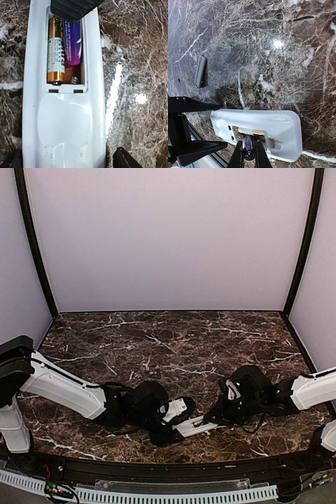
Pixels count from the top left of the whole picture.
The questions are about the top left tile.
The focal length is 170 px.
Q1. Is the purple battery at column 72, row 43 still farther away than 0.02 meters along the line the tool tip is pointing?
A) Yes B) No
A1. A) Yes

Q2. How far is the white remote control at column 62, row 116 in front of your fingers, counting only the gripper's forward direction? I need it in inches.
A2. 0.2 inches.

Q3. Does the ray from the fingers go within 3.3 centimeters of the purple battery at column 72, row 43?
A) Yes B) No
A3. B) No

